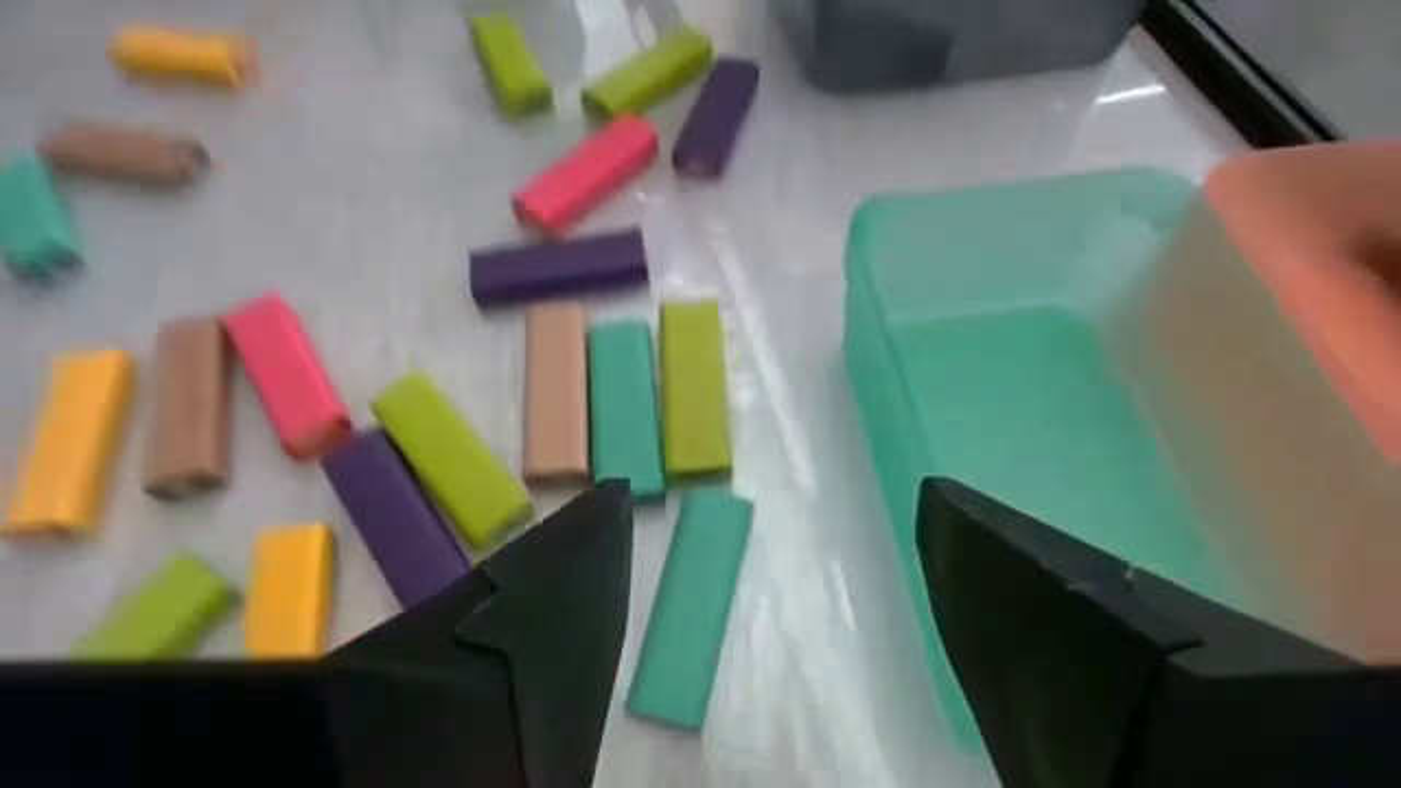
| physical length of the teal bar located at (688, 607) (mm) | 78 |
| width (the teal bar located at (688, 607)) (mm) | 24 |
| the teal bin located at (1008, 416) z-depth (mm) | 283 |
